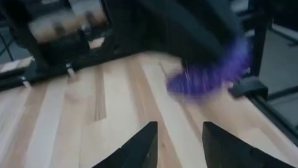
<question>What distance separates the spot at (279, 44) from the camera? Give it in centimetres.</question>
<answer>203.4 centimetres</answer>
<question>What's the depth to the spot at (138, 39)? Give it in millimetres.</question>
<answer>139 millimetres</answer>
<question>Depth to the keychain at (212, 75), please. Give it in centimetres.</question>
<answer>9.2 centimetres</answer>
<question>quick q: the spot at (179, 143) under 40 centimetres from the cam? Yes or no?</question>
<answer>Yes</answer>
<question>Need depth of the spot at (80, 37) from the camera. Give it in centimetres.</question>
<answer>15.1 centimetres</answer>
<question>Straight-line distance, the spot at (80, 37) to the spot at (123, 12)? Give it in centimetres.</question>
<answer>4.4 centimetres</answer>
